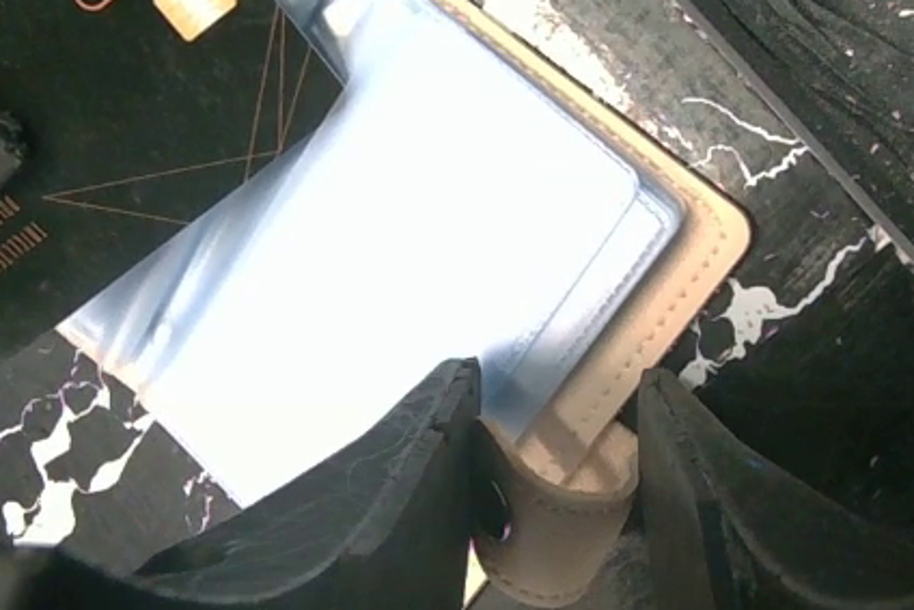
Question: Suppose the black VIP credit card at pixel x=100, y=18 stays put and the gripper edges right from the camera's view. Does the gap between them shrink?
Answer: no

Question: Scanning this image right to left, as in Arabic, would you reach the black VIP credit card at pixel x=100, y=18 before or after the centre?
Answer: after

